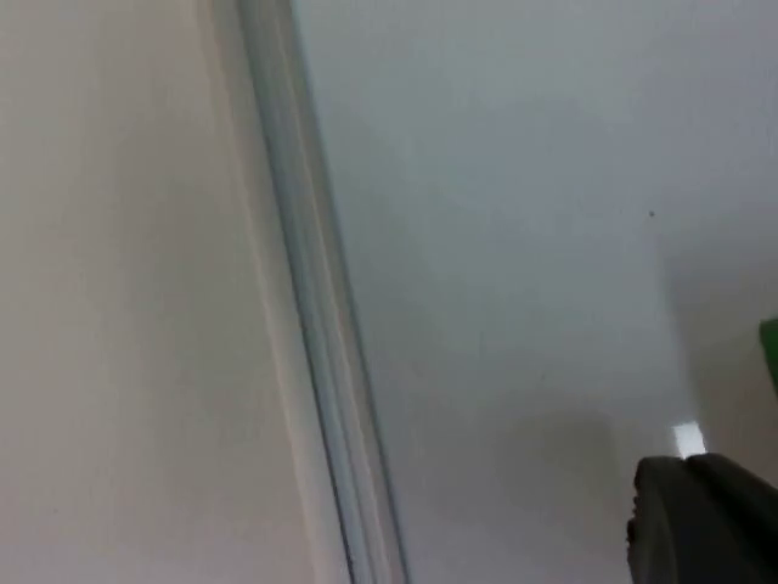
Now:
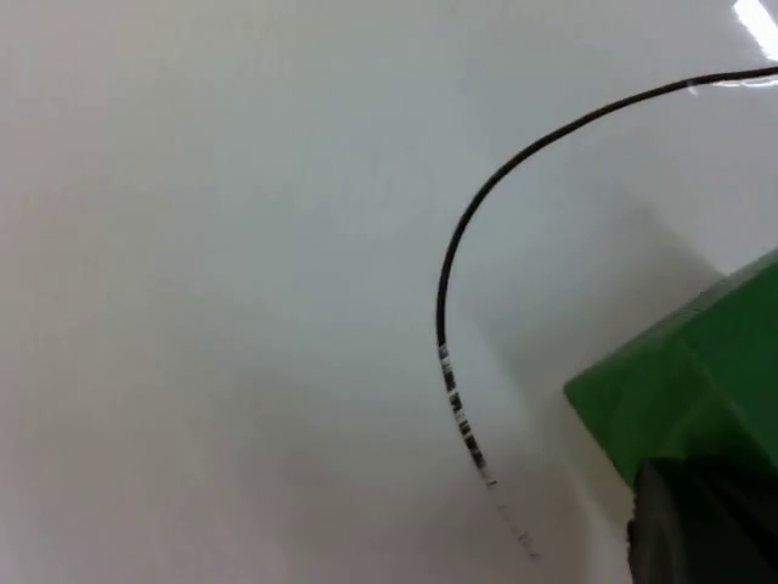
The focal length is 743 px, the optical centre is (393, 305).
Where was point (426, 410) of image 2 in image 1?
out of view
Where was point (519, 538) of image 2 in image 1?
out of view
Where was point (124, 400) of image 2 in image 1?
out of view
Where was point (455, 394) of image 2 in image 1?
out of view
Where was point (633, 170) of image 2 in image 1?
out of view
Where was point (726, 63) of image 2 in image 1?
out of view
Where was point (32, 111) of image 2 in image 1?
out of view
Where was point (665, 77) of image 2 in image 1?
out of view
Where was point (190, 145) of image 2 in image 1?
out of view
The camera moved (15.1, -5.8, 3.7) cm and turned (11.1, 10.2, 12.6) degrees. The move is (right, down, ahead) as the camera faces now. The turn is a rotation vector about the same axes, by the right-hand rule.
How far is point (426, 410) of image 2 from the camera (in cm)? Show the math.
Same point in image 1: out of view, so can't triangulate
Estimated depth ≈ 15.3 cm
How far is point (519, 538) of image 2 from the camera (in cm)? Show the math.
Same point in image 1: out of view, so can't triangulate
Estimated depth ≈ 14.6 cm
